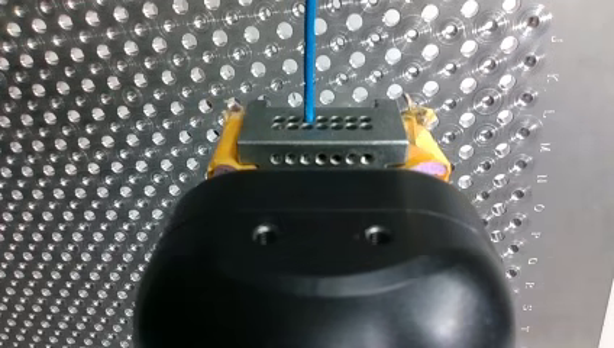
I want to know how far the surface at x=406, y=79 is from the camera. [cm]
25.1 cm
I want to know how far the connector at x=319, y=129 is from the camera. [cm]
11.7 cm
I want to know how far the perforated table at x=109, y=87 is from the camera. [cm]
29.1 cm
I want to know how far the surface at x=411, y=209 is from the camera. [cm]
7.9 cm
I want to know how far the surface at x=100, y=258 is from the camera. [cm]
36.7 cm
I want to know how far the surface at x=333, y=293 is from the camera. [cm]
6.7 cm
